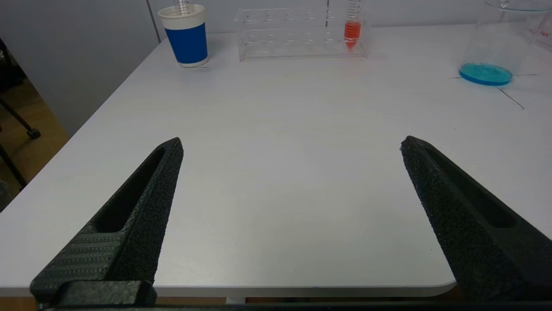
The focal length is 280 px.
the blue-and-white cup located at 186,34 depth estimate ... 48.2 centimeters.
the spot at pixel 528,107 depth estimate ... 37.0 centimeters.
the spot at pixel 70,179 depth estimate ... 31.5 centimeters.
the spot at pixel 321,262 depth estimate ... 22.5 centimeters.
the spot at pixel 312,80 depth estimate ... 46.2 centimeters.
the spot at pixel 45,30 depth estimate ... 70.9 centimeters.
